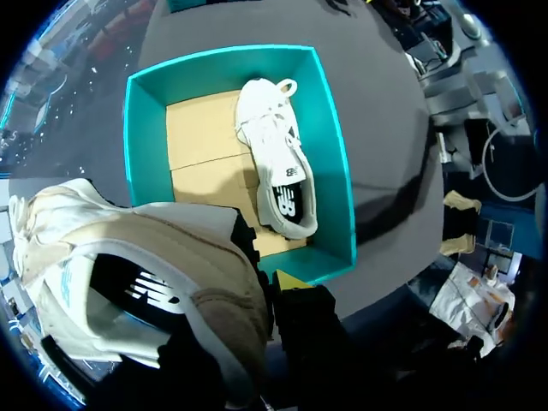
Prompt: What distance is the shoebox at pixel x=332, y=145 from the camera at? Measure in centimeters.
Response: The depth of the shoebox at pixel x=332, y=145 is 24.5 cm.

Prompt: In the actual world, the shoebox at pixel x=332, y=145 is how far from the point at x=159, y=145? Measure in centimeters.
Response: The Euclidean distance from the shoebox at pixel x=332, y=145 to the point at x=159, y=145 measures 29.6 cm.

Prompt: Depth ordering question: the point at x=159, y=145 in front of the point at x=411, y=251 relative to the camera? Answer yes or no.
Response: Yes

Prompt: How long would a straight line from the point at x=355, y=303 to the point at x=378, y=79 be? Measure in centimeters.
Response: Measured in 3D, the distance from the point at x=355, y=303 to the point at x=378, y=79 is 68.7 cm.

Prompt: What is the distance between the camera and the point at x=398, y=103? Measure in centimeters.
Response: The photo places the point at x=398, y=103 at a depth of 39.5 cm.

